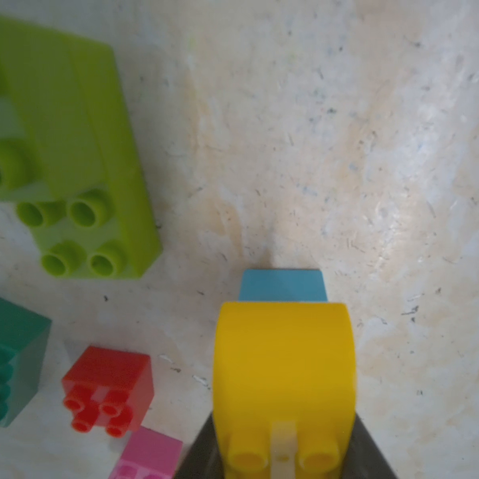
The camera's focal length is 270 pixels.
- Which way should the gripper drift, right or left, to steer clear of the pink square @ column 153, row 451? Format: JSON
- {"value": "right"}
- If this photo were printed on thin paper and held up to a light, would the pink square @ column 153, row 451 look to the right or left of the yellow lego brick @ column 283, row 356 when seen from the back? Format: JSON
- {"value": "right"}
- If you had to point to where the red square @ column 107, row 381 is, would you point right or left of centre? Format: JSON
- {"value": "left"}
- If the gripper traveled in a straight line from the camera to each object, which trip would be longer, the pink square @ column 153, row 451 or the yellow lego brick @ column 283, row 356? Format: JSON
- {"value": "the pink square"}
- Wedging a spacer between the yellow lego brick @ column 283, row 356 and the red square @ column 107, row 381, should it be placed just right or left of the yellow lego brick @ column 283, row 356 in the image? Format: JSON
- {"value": "left"}
